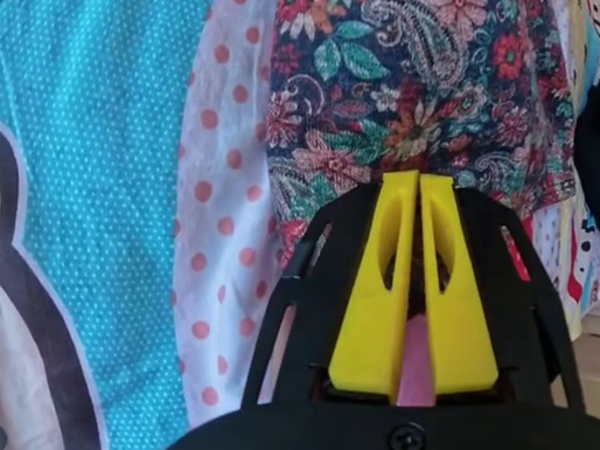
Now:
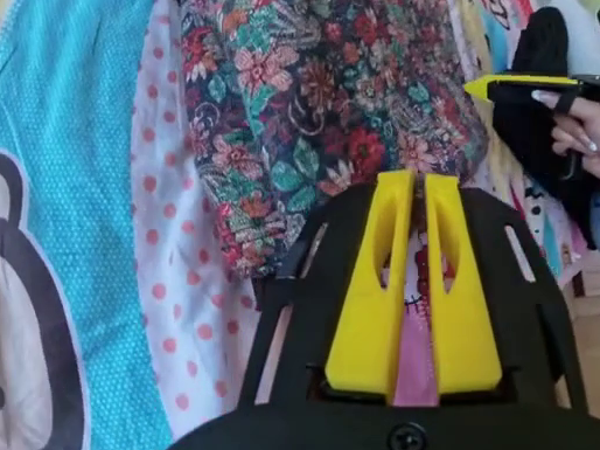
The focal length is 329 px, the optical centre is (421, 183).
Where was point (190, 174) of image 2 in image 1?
[260, 181]
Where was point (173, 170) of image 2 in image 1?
[237, 173]
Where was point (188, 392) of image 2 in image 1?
hidden
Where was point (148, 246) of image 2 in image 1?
[192, 273]
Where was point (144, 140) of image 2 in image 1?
[201, 127]
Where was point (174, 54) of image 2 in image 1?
out of view
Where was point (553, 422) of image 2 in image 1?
on the gripper
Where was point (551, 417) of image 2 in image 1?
on the gripper
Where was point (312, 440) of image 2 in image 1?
on the gripper
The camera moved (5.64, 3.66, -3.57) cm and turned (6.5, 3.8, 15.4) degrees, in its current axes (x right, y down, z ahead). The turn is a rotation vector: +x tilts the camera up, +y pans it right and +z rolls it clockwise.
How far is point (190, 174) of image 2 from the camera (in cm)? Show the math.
In image 1: (260, 181)
Lens distortion: too large to triangulate
Depth by eye ≈ 15.6 cm
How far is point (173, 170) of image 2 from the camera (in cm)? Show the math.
In image 1: (237, 173)
Lens distortion: too large to triangulate
Depth by eye ≈ 14.8 cm
